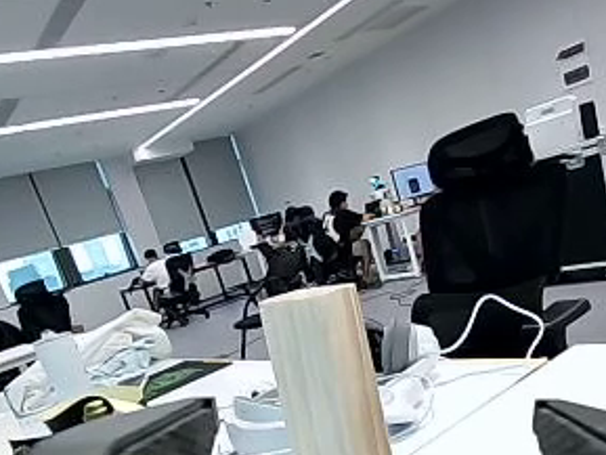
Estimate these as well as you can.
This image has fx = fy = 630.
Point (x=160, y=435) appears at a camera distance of 77 millimeters.
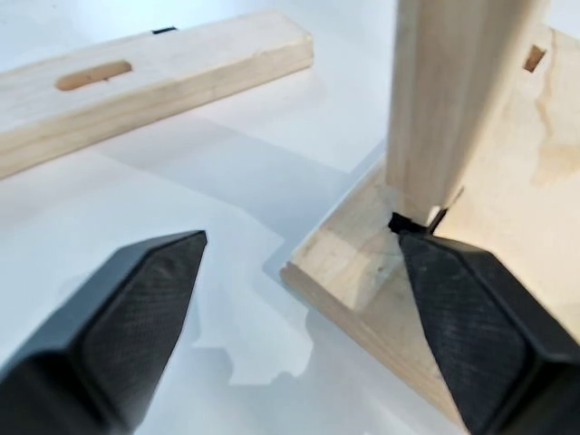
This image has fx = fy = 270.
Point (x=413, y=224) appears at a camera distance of 99 millimeters.
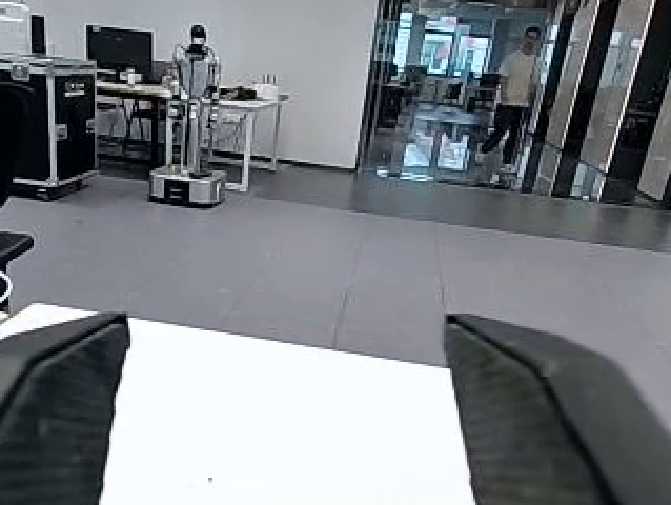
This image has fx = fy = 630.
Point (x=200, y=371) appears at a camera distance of 735 millimeters.
